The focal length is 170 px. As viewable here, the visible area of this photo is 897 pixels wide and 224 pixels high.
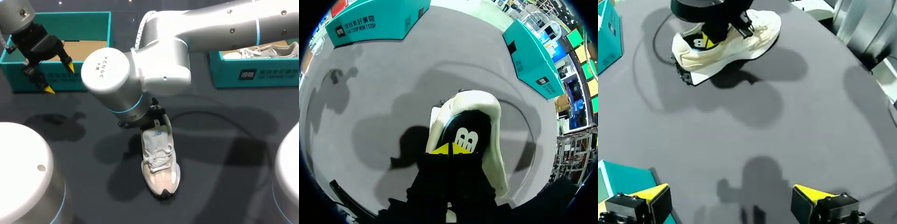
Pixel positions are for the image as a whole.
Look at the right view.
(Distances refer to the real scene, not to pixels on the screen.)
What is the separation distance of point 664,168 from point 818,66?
1.391ft

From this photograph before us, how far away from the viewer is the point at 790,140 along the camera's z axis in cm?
31.7

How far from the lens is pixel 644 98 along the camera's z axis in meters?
0.35

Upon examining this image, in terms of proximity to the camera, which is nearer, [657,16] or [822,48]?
[822,48]

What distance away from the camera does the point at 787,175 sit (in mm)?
291

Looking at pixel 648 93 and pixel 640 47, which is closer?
pixel 648 93

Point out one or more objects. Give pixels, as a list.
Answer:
- sneaker [729,42]

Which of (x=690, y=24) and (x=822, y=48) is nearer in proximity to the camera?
(x=822, y=48)

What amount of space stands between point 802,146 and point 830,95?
147mm

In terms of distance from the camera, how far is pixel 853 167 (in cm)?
29.3

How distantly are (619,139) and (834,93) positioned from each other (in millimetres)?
524

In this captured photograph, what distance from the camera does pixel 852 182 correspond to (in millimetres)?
281

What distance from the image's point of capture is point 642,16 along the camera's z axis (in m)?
0.51

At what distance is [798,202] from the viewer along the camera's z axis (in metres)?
0.09

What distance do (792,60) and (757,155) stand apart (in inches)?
9.74

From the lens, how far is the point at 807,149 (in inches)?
12.21

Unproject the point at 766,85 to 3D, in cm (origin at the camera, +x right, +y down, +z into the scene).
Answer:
(4.2, -6.0, 36.5)

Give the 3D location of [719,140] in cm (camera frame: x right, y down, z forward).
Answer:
(-5.3, 5.5, 31.6)
